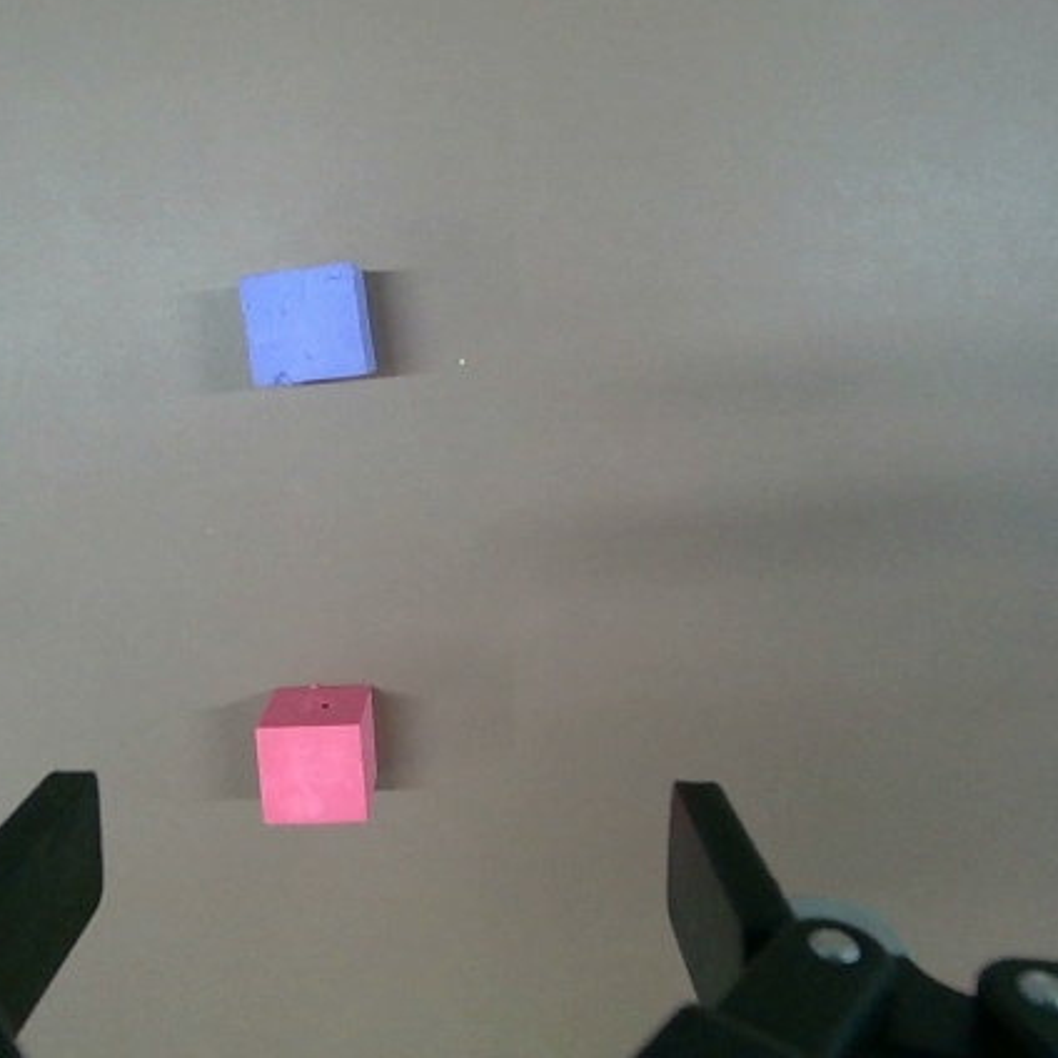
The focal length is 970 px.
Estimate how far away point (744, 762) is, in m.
0.603
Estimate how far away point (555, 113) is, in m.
0.550
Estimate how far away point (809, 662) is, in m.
0.593
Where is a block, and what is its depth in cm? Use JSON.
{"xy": [315, 732], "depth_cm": 54.3}
